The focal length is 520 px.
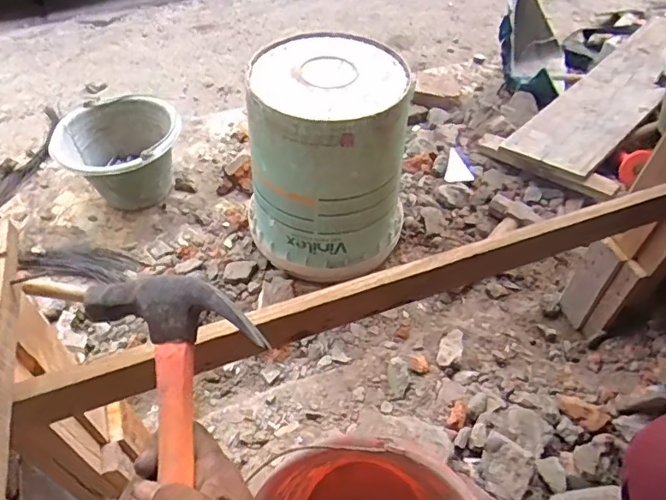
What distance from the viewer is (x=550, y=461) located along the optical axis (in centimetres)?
76.3

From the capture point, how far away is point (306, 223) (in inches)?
37.44

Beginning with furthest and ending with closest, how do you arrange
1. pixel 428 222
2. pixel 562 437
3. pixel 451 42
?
pixel 451 42 > pixel 428 222 > pixel 562 437

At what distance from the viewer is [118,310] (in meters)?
0.35

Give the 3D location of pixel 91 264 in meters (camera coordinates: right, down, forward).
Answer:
(-0.491, 0.029, 1.062)

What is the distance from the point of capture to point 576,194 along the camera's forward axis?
1139mm

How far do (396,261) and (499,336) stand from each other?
0.27 metres

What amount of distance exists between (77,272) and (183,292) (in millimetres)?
826

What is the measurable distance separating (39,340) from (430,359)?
60.4 cm

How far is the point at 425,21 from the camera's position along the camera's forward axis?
7.008ft

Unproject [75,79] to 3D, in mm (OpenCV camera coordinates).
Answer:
(-936, -621, 1902)

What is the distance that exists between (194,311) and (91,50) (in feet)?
6.82

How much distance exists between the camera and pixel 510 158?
3.966ft

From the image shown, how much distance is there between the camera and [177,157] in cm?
133.6

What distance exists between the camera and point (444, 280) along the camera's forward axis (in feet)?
1.78

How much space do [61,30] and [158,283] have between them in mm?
2292

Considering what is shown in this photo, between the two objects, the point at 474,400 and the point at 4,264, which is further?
the point at 474,400

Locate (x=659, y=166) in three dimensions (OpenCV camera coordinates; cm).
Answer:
(49.9, -12.8, 79.9)

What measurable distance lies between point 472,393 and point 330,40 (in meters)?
0.66

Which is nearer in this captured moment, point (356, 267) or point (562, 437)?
point (562, 437)

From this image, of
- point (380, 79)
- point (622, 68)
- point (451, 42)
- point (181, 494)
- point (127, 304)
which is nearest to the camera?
point (181, 494)

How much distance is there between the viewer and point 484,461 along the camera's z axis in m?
0.75

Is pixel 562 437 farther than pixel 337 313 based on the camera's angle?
Yes
